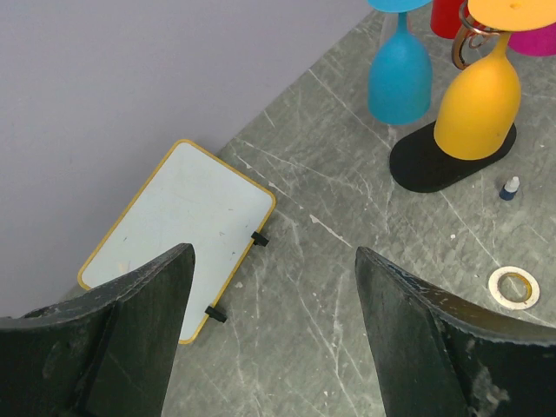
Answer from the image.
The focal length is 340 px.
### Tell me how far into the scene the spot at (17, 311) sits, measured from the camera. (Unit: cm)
I'd say 65.0 cm.

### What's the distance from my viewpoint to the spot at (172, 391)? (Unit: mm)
About 547 mm from the camera.

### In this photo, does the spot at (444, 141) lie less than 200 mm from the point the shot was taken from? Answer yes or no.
no

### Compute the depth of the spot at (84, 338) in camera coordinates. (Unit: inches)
2.9 in or so.

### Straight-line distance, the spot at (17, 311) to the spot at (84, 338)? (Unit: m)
It comes to 0.756 m.

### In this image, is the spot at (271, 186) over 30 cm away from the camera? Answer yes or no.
yes

